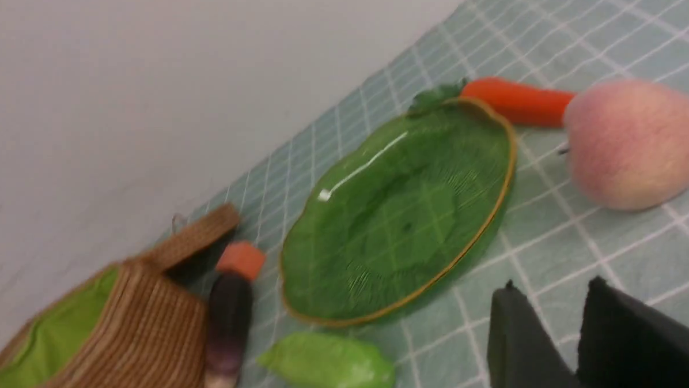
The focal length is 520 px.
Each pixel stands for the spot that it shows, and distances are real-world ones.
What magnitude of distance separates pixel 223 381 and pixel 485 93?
0.352 metres

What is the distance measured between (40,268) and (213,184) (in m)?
0.387

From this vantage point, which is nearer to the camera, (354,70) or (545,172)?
(545,172)

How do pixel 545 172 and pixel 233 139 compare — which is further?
pixel 233 139

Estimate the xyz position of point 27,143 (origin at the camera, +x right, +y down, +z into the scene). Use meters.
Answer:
(-0.487, -0.078, 0.813)

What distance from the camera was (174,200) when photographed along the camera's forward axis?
0.904 metres

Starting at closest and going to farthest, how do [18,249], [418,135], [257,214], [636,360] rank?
1. [636,360]
2. [418,135]
3. [257,214]
4. [18,249]

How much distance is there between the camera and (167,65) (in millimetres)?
755

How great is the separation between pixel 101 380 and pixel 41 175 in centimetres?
53.2

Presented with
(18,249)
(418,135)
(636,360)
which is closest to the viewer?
(636,360)

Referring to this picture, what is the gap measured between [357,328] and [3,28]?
63.2 centimetres

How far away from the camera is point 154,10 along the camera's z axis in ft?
2.311

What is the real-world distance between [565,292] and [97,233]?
2.774ft

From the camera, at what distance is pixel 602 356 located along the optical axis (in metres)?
0.098

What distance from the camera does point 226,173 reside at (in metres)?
0.876

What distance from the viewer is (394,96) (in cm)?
68.0

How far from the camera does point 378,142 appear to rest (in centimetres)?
53.7

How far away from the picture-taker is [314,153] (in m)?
0.731

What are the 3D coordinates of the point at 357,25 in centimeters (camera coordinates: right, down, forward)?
(1.8, -23.5, 73.4)

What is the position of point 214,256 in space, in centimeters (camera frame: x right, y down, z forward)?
(-17.7, 8.5, 71.4)

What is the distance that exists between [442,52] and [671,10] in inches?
11.04

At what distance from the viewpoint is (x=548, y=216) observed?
36.9 cm

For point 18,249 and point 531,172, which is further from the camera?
point 18,249
